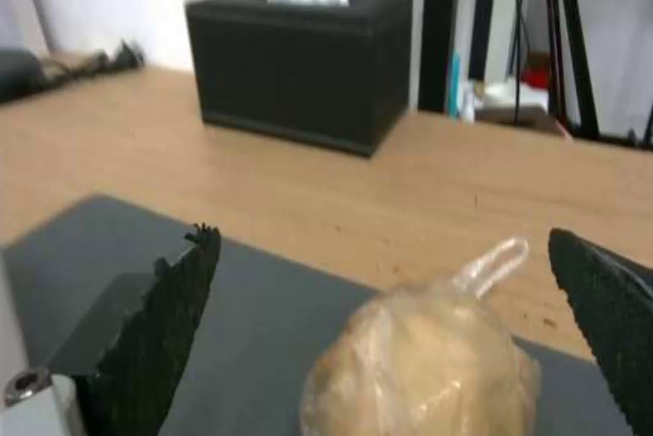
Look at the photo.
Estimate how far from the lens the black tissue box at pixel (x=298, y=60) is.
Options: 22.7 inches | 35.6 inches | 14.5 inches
14.5 inches
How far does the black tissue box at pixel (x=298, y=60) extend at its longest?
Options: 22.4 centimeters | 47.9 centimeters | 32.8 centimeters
22.4 centimeters
